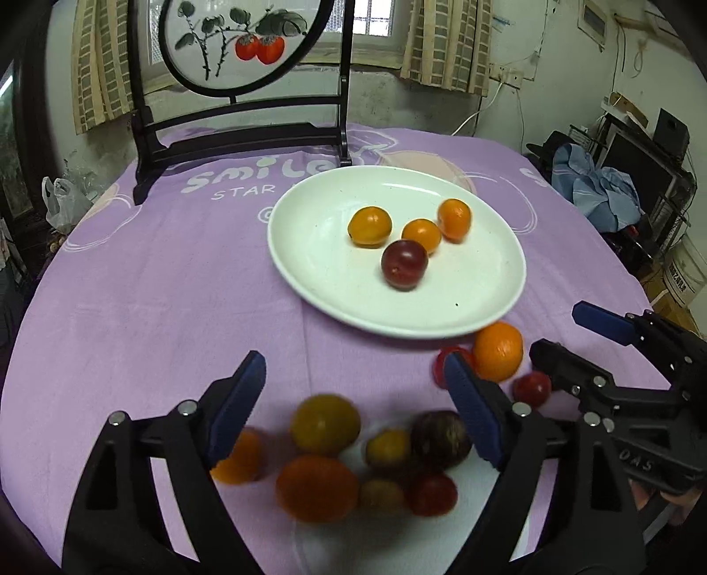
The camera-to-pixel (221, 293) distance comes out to two hundred seventeen millimetres.
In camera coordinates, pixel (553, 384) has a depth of one hundred sixty-five millimetres.
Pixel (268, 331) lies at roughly one hundred ninety-eight millimetres from the camera.
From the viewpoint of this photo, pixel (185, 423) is sixty-one millimetres away.
